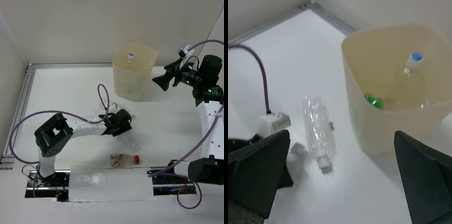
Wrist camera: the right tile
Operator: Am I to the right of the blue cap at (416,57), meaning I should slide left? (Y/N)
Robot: N
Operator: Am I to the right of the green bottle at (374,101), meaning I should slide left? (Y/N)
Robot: N
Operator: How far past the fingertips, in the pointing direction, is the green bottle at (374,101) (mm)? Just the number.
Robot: 263
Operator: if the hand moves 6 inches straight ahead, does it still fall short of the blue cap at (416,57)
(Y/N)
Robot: Y
